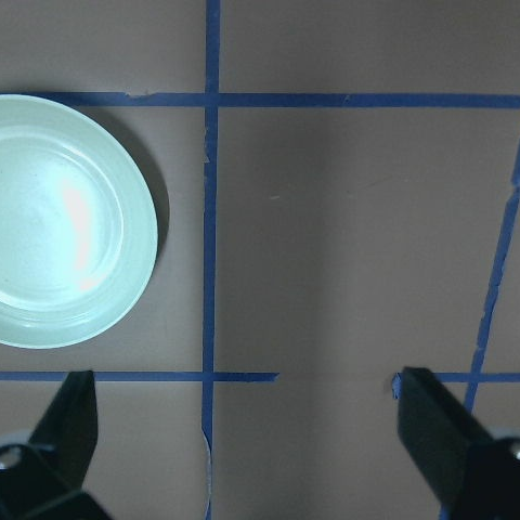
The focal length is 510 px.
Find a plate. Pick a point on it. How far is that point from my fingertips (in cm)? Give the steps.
Where the fingertips would meet: at (246, 381), depth ≈ 15.9 cm
Plate: at (24, 216), depth ≈ 39.6 cm
Ahead = object depth - fingertip depth = 39.6 - 15.9 = 23.7 cm
Right of the fingertips ≈ -15.7 cm
Down from the fingertips ≈ -7.2 cm
Distance = √(ahead² + right² + down²) = √(23.7² + (-15.7)² + (-7.2)²) = 29.3 cm
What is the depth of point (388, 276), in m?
0.419
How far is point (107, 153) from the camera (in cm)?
37.0
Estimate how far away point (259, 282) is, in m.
0.420
